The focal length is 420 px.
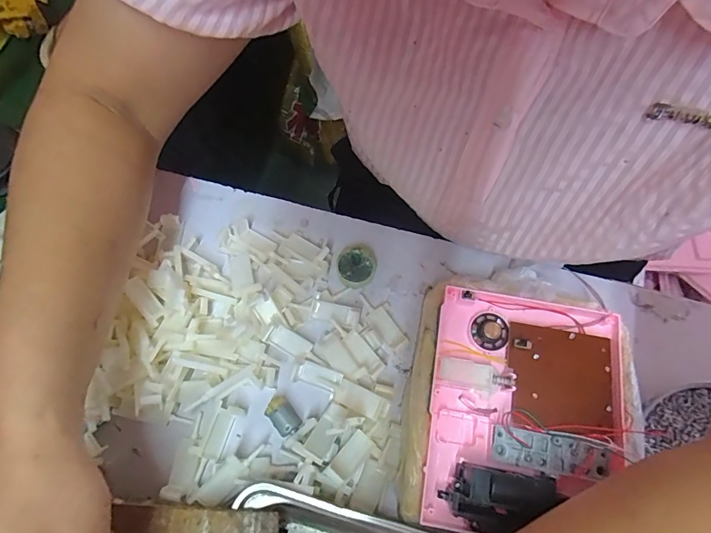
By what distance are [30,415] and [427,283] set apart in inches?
11.11

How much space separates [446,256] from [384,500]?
20.2cm

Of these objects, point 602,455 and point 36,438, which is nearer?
point 36,438

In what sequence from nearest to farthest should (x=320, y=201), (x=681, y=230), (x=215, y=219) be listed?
1. (x=681, y=230)
2. (x=215, y=219)
3. (x=320, y=201)

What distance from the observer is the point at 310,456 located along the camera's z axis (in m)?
0.293

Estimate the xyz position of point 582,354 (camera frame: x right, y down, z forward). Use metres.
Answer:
(0.169, 0.065, 0.310)

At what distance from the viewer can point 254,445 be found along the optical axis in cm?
32.1

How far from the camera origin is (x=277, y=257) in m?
0.370

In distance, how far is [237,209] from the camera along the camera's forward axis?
39.4cm

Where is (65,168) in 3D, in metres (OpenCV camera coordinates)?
(-0.174, -0.059, 0.252)

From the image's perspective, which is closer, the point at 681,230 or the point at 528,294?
the point at 681,230

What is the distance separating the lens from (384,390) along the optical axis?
322 mm

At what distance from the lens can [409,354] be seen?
34.5 centimetres

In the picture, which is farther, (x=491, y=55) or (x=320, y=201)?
(x=320, y=201)

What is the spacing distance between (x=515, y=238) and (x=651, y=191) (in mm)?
95

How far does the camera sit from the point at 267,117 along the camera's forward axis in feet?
3.568

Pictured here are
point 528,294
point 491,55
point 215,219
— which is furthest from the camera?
point 215,219

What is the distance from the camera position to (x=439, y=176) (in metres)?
0.296

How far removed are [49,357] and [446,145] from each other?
0.865 ft

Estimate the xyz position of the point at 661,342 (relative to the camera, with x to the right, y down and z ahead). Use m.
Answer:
(0.256, 0.063, 0.350)

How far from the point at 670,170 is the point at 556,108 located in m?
0.069

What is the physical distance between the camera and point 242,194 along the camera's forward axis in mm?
399

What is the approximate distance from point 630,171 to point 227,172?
95.1 centimetres
